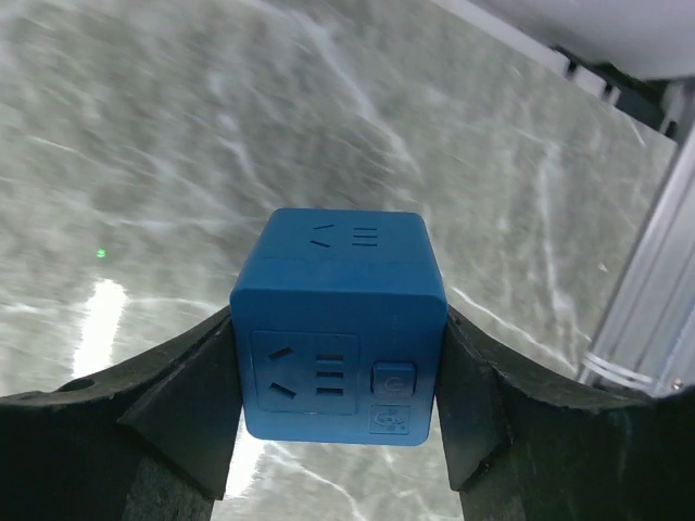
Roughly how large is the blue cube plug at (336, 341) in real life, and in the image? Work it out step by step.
Real size ≈ 7.8 cm
Opposite edges: (333, 441), (342, 211)
Size in pixels = √((342 - 333)² + (441 - 211)²) = 230 px
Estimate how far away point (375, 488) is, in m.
0.24
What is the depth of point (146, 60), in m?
0.15
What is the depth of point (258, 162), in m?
0.18
